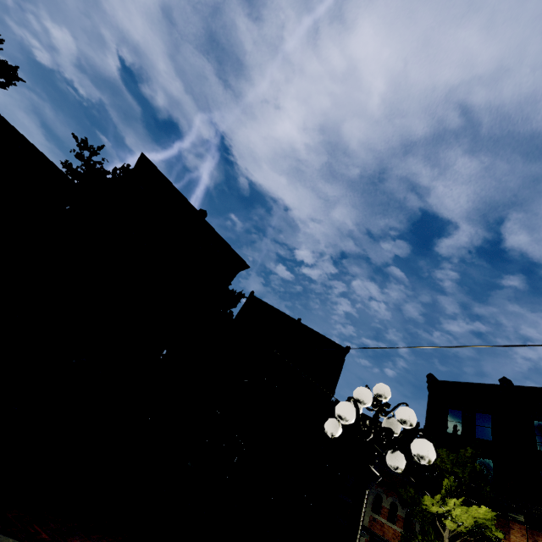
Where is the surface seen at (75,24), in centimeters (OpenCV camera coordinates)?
(-5213, -6593, 7238)

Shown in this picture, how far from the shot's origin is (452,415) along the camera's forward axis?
20984 mm

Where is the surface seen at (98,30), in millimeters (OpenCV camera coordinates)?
(-47616, -66569, 74875)

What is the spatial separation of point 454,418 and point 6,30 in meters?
115

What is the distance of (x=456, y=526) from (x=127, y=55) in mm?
113494

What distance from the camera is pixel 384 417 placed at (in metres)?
3.75

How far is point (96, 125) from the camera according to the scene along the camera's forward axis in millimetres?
78812

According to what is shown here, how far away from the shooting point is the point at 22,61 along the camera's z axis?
68562mm

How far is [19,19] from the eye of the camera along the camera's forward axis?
67.0m

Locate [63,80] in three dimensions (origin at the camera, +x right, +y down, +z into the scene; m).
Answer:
(-56.21, -51.61, 73.56)

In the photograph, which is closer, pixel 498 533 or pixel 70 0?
pixel 498 533

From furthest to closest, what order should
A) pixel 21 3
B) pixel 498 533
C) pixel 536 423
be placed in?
pixel 21 3 → pixel 536 423 → pixel 498 533

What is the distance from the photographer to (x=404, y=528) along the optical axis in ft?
56.5

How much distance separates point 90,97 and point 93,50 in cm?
1233

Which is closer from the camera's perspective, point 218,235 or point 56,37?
point 218,235

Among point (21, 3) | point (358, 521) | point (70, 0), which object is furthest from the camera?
point (70, 0)

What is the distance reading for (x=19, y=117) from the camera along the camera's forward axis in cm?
6975

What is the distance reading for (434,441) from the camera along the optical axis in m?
16.0

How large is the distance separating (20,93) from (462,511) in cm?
10884

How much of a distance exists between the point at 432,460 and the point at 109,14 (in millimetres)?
112643

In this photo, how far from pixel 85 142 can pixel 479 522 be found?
2667 centimetres

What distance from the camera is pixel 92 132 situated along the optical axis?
78.6 meters

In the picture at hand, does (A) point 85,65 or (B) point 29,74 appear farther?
(A) point 85,65
